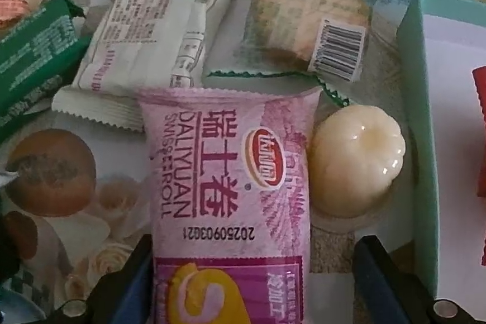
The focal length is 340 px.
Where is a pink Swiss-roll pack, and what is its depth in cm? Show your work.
Location: (227, 213)
Edge pixels: (152, 240), (310, 239)
Span in the image = √((310 − 152)² + (240 − 239)²) = 158 px
Physical span ≈ 4.7 cm
Distance = focal length × physical span ÷ span in the image = 340 × 4.7 ÷ 158 = 10.1 cm
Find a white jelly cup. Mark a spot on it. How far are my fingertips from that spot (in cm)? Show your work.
Where the fingertips would meet: at (258, 243), depth ≈ 12.9 cm
White jelly cup: at (356, 158), depth ≈ 10.0 cm
Ahead = object depth − fingertip depth = 10.0 − 12.9 = -2.9 cm
Right of the fingertips ≈ 2.9 cm
Down from the fingertips ≈ -3.4 cm
Distance = √(ahead² + right² + down²) = √((-2.9)² + 2.9² + (-3.4)²) = 5.3 cm
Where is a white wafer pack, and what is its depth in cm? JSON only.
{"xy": [150, 46], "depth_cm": 13.0}
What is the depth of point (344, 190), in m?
0.107
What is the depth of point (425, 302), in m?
0.074
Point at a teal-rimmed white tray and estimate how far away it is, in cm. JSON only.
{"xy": [424, 113], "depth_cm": 11.3}
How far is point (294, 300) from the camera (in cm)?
9.0
